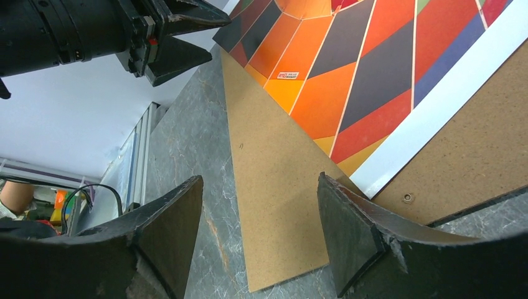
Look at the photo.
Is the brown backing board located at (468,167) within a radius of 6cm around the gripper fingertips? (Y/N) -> N.
